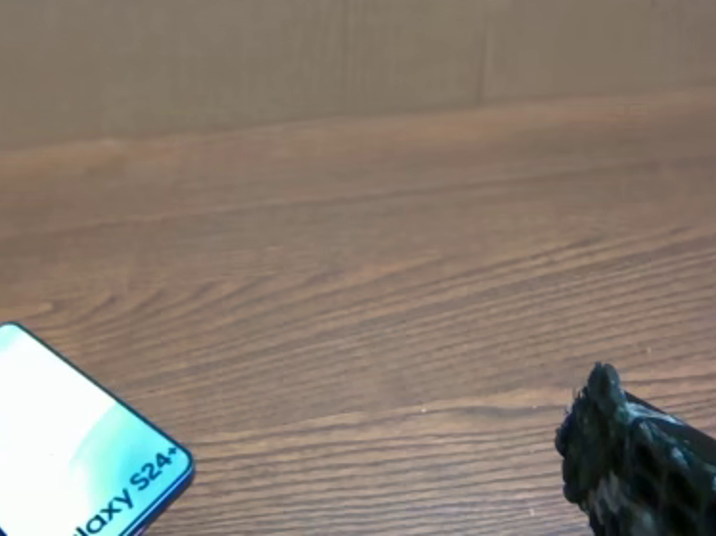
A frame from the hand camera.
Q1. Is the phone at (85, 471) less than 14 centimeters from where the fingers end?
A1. no

